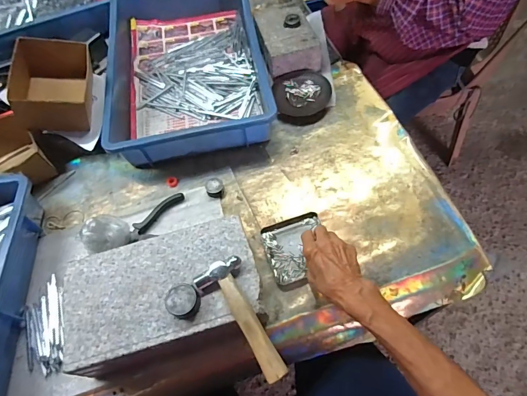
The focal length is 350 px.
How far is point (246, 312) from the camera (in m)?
0.40
